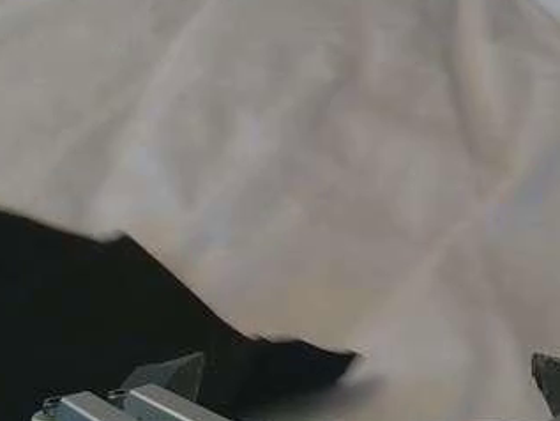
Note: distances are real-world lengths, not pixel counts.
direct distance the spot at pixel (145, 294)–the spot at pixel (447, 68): 33.0cm.
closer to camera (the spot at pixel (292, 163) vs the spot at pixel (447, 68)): The spot at pixel (292, 163).
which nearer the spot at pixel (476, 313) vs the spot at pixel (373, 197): The spot at pixel (476, 313).
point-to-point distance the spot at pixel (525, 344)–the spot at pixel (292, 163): 21.3cm.
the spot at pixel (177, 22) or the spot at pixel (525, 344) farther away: The spot at pixel (177, 22).
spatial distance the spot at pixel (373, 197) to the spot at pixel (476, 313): 12.0cm.
